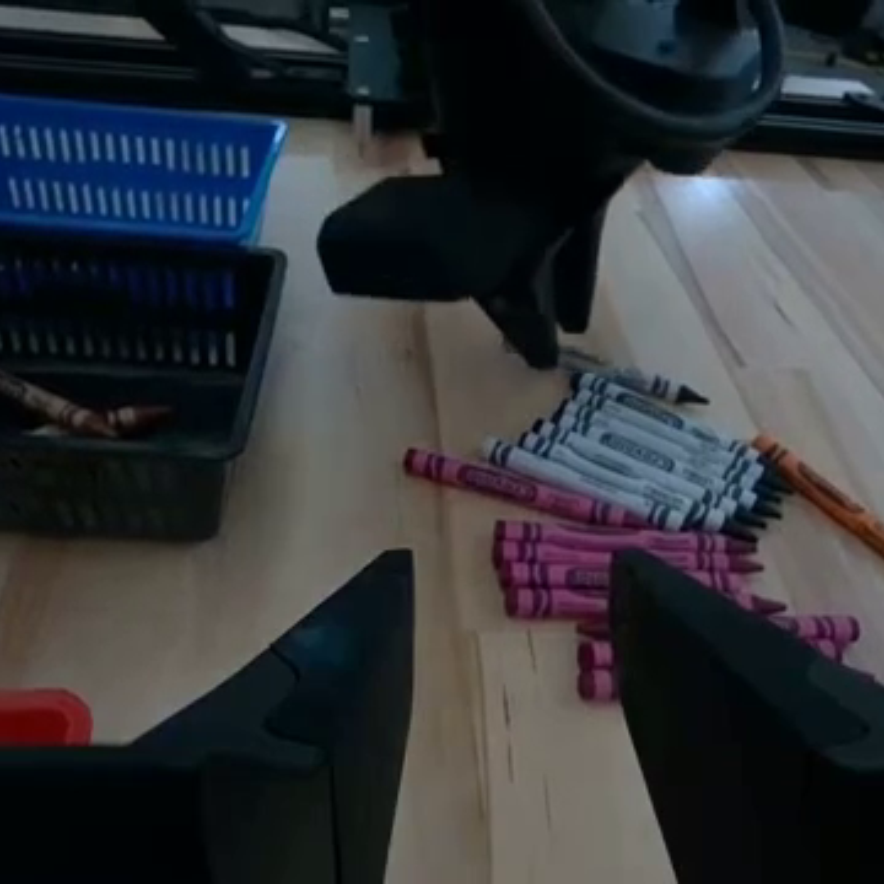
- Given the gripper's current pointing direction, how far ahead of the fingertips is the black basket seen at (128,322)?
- 8.0 in
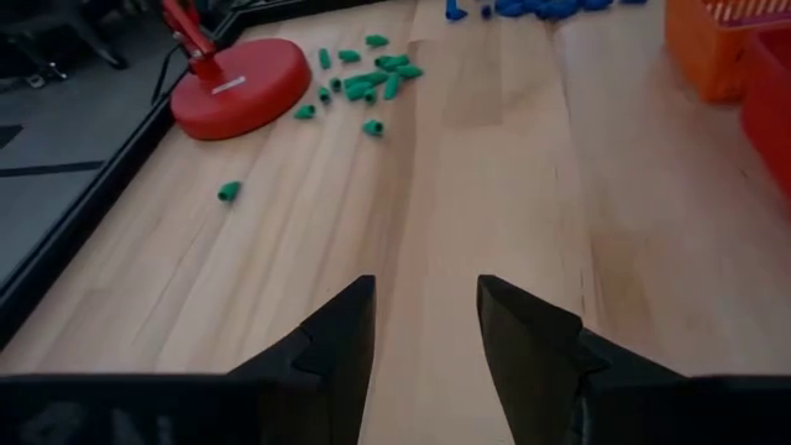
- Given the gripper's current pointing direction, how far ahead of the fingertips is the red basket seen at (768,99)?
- 5.0 in
